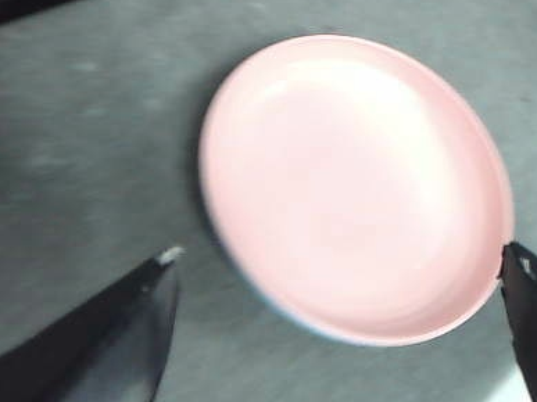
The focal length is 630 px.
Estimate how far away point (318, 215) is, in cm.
38.9
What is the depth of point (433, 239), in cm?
40.5
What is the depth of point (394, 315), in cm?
36.8
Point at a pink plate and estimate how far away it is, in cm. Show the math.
Position in the image: (357, 189)
Endpoints: (235, 69), (477, 310)
Span in pixels = √((477 - 235)² + (310 - 69)²) = 342 px
Actual span ≈ 20.2 cm
Depth = focal length · actual span / span in pixels = 630 · 20.2 / 342 = 37.2 cm
